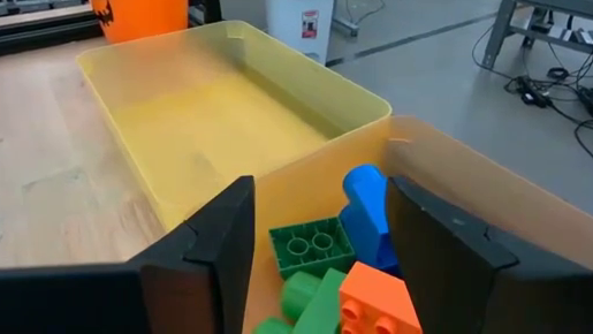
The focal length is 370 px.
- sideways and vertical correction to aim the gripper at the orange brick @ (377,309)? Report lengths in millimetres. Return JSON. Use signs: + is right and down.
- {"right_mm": 28, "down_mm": 75}
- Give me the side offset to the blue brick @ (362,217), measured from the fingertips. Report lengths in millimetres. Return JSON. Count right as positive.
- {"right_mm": 32}
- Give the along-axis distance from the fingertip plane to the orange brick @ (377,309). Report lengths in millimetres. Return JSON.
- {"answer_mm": 28}
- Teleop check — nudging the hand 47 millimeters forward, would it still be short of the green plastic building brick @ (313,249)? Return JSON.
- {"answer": true}
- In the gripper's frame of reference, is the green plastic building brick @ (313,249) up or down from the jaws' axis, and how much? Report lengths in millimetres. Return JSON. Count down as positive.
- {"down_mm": 98}
